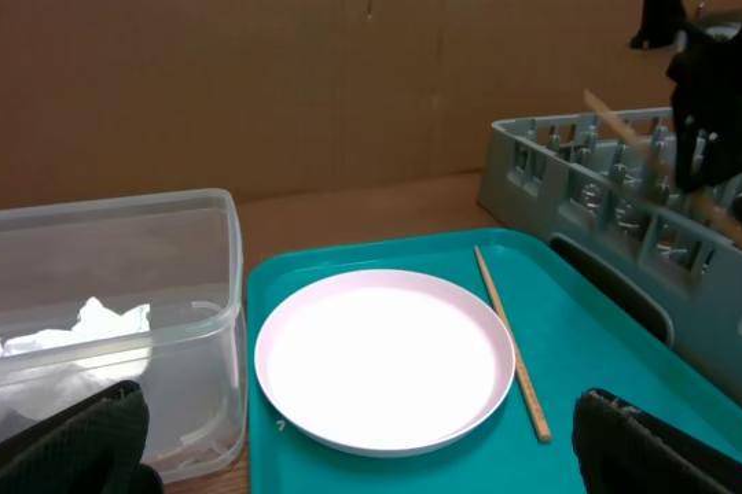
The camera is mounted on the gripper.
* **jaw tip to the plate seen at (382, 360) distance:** 244 mm
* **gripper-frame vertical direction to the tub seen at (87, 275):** down
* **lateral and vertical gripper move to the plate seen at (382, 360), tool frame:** 15 mm to the right, 150 mm down
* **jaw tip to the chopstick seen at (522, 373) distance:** 263 mm
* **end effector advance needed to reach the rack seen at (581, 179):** 335 mm
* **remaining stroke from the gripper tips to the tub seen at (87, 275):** 248 mm
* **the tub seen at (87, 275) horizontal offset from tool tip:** 227 mm to the left
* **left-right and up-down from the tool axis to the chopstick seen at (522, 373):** 117 mm to the right, 152 mm down
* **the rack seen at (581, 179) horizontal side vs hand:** right
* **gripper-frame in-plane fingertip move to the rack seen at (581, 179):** 207 mm to the right, 53 mm down
